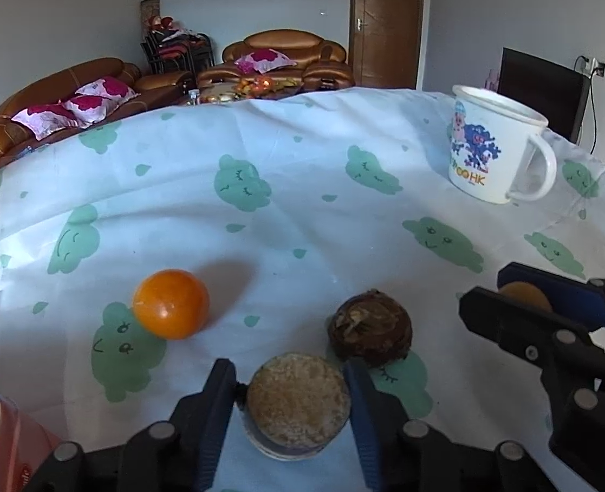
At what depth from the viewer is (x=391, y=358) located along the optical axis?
5.48 inches

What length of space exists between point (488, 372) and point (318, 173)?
0.218 meters

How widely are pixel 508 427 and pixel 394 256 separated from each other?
0.415 feet

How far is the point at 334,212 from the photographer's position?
251 mm

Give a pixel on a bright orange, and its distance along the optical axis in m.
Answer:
(170, 304), 0.144 m

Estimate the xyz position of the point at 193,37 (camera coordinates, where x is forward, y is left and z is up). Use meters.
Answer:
(3.201, 1.236, 2.502)

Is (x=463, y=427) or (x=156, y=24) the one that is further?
(x=156, y=24)

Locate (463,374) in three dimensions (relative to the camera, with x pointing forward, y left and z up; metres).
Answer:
(0.142, -0.081, -0.062)

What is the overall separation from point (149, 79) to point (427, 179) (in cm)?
336.9

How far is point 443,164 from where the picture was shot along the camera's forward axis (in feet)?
1.090

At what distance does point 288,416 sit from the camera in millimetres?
94

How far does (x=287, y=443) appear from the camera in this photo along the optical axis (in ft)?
0.290

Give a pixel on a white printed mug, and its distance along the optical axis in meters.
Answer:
(492, 146), 0.250 meters

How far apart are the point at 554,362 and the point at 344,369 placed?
72 millimetres

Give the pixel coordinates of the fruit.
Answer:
(522, 296)

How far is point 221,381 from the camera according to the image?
3.76 inches

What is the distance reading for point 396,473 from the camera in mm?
62

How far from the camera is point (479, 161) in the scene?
0.875 ft

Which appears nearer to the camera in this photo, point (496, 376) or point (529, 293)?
point (529, 293)

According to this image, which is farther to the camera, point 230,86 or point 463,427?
point 230,86
